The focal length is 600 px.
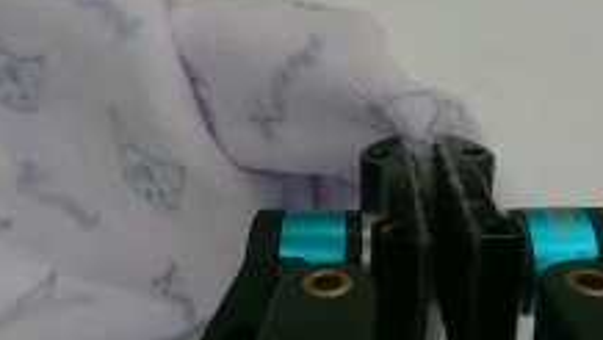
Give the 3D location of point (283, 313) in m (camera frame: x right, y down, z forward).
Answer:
(-0.002, 0.016, 0.067)

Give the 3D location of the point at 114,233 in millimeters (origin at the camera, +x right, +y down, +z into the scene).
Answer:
(-51, 18, 172)

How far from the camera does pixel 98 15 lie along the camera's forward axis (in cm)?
14.8

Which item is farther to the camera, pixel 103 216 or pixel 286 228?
pixel 103 216

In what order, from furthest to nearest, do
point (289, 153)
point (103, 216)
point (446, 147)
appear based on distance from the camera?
point (103, 216) → point (289, 153) → point (446, 147)

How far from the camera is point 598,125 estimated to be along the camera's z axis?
0.181 metres

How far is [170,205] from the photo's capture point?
0.163m

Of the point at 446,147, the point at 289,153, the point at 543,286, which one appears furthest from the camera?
the point at 289,153

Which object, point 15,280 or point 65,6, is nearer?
point 65,6

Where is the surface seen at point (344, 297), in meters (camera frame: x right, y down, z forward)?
(0.005, 0.014, 0.068)

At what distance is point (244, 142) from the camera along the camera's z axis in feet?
0.487

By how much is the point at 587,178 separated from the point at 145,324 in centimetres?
13.1

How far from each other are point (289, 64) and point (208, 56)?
24 mm

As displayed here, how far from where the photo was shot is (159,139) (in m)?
0.150

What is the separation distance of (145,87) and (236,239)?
1.72 inches

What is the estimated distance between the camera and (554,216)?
0.272 feet

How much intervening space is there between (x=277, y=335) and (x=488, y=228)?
0.034 metres

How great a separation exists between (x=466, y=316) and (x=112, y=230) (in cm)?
11.8

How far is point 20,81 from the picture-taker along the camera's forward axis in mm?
171

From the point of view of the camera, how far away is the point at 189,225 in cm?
16.2

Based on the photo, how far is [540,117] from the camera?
7.33 inches

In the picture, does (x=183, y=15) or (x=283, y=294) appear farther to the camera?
(x=183, y=15)

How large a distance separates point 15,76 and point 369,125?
106 mm
